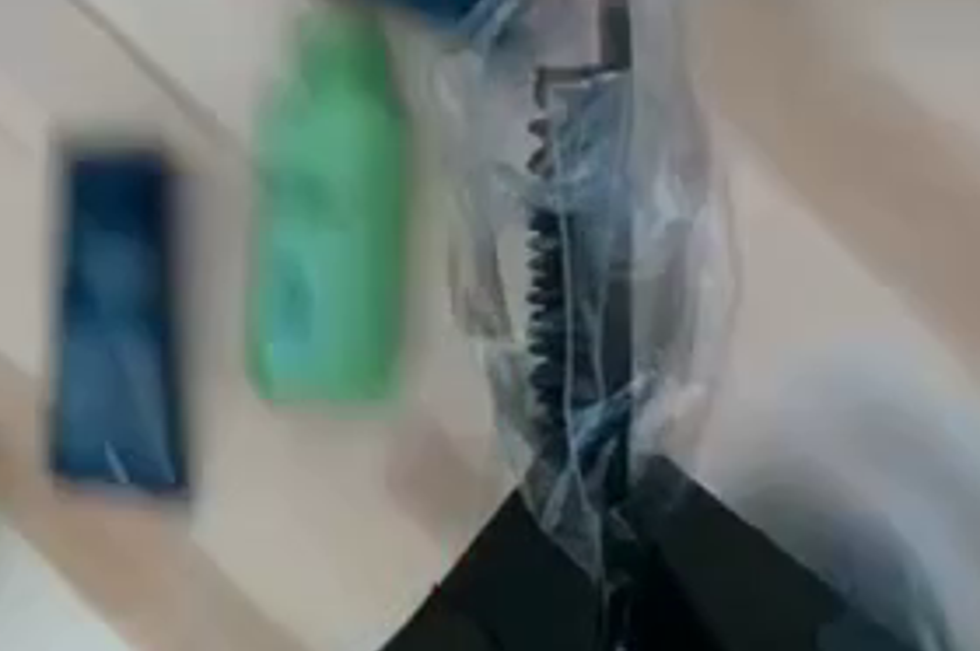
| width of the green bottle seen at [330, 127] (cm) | 3.6 |
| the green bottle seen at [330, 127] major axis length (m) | 0.097 |
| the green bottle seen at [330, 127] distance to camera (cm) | 28.2 |
